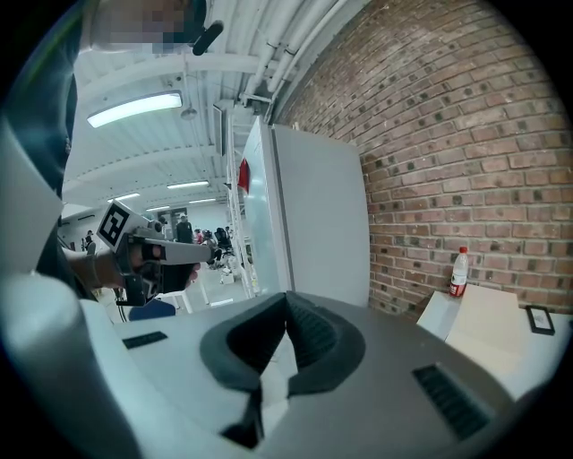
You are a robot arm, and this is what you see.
I want to know how far point column 353, row 129 is from the camera. Give it in cm. Leave out the unit.
68.7
Guess how far point column 363, row 188 is from the lens. Give it in cm. Leave out the unit.
65.0
Need the closer of point column 236, row 287 and point column 193, row 174 to the camera.
point column 236, row 287
Range to point column 307, row 259, in cm? Leave out the unit.
50.1
Is point column 391, row 308 further away from the camera than point column 220, row 109?
No.
